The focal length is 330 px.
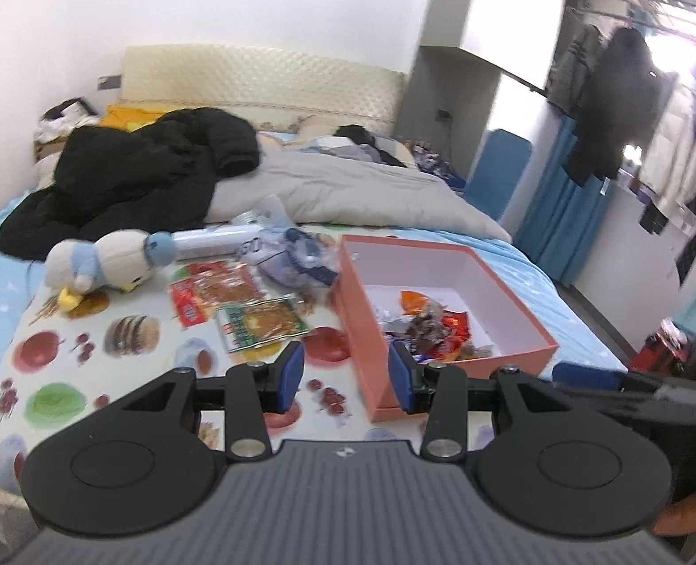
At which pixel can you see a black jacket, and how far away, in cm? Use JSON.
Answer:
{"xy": [139, 171], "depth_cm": 63.6}

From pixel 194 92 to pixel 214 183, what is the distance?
127.0 cm

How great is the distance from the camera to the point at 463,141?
1.990m

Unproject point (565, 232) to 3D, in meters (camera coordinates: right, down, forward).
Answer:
(1.586, -0.352, 2.029)

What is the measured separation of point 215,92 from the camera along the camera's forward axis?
160.1cm

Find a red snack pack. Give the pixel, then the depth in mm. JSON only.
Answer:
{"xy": [210, 291], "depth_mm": 564}

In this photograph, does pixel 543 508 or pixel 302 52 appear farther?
pixel 302 52

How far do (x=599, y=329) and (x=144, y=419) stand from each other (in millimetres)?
2575

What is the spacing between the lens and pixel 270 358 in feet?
1.632

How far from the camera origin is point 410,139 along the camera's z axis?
2.145 meters

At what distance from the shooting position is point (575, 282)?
212.2 cm

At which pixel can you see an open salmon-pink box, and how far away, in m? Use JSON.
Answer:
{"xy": [363, 324], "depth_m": 0.479}

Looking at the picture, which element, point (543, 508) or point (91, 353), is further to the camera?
point (91, 353)

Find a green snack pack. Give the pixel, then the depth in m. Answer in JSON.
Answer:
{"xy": [259, 324], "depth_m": 0.543}

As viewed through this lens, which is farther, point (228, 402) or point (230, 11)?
point (230, 11)

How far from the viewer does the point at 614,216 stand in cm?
174.2

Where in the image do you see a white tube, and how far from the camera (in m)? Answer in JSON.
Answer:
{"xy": [210, 242], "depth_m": 0.644}

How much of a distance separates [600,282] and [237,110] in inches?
106.76

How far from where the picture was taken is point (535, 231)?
7.540 feet

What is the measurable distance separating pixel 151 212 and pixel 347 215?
0.518 m

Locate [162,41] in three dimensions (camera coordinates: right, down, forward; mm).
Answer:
(-1113, -1435, 1355)

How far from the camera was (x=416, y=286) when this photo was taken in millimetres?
744
